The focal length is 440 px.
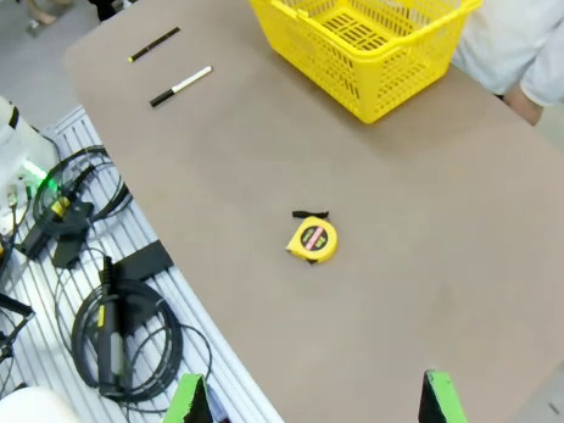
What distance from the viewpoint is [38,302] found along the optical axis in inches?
36.50

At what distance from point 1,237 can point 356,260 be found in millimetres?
930

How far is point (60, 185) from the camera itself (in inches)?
39.51

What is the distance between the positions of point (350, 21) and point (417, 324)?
0.603 meters

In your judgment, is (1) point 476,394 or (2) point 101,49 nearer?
(1) point 476,394

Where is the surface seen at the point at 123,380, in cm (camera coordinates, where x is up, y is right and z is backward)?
(-30.4, -29.5, -74.2)

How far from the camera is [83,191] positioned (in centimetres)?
98.9

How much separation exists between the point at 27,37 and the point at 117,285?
10.511 feet

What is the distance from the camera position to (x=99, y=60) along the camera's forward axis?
1036mm

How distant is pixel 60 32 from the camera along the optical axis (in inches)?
112.04

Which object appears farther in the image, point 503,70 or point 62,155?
point 62,155

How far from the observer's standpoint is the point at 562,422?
1177 mm

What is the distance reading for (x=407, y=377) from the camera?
0.514 metres

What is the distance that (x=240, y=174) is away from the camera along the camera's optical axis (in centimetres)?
73.7

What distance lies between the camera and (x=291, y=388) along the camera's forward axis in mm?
551

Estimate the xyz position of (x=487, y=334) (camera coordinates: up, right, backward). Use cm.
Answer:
(-15.2, 26.1, -50.7)

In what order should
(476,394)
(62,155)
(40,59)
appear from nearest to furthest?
(476,394), (62,155), (40,59)

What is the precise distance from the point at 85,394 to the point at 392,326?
25.11 inches

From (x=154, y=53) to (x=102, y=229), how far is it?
0.429 metres

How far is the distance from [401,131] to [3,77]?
329.4 centimetres

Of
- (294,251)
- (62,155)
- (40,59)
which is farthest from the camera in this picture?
(40,59)

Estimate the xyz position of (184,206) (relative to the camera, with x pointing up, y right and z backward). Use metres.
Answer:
(0.010, -0.165, -0.743)
